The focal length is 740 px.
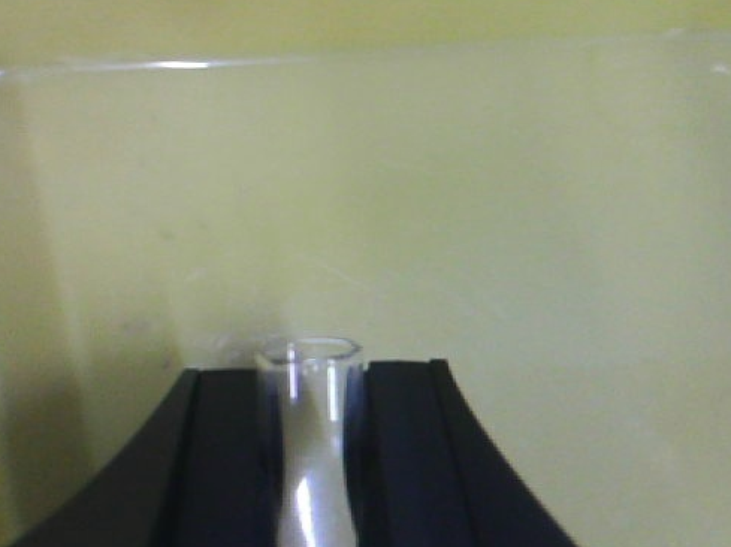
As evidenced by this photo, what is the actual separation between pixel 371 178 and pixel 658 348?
3.79 inches

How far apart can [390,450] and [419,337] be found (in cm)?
8.7

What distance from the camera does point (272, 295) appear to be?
0.527 ft

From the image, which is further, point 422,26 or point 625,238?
point 625,238

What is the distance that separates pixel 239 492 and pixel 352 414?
2.7 centimetres

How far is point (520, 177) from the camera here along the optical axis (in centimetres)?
19.9

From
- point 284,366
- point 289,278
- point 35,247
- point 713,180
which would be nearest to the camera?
point 284,366

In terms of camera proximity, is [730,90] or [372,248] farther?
[730,90]

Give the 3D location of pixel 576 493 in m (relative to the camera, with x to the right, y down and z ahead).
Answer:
(0.052, 0.054, 0.190)

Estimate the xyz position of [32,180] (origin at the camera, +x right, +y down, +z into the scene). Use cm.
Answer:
(-6.6, -1.8, 14.0)

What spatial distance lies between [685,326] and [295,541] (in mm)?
134

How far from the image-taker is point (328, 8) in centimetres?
16.2

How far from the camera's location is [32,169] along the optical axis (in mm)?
141

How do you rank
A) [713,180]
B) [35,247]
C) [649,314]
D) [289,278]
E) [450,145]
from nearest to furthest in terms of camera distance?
[35,247] < [289,278] < [450,145] < [649,314] < [713,180]

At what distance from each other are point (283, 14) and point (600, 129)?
103 mm

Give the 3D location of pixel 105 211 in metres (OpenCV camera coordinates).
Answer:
(-0.053, -0.013, 0.147)

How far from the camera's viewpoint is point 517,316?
19.2cm

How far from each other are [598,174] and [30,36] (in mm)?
152

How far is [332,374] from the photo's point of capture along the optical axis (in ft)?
0.367

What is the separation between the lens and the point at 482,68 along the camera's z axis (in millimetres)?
198

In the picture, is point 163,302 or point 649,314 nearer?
point 163,302

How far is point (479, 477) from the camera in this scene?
0.086 metres

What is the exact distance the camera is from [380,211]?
0.177 meters
